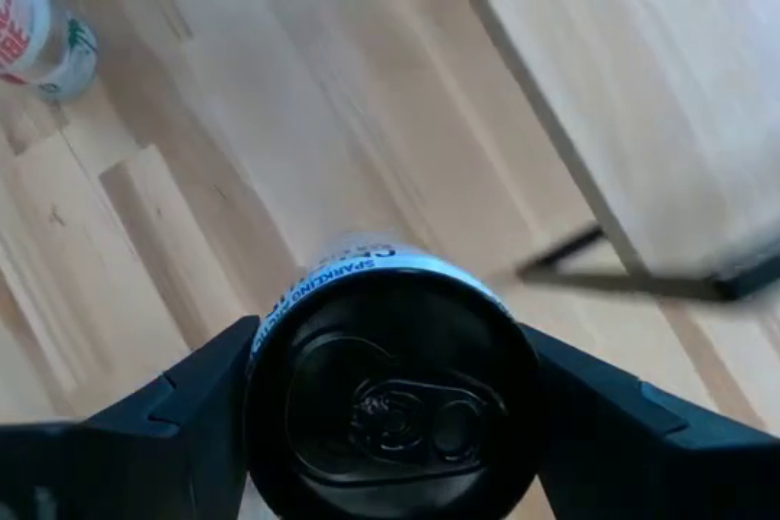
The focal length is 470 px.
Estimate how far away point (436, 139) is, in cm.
28.9
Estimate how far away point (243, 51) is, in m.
0.299
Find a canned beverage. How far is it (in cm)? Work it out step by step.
Pixel: (392, 410)
Opposite edges: (249, 377), (536, 377)
Span in the image = 536 - 249 = 287 px
Physical span ~ 4.9 cm
Depth = focal length * physical span / span in the image = 470 * 4.9 / 287 = 8.0 cm
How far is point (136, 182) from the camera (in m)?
0.303
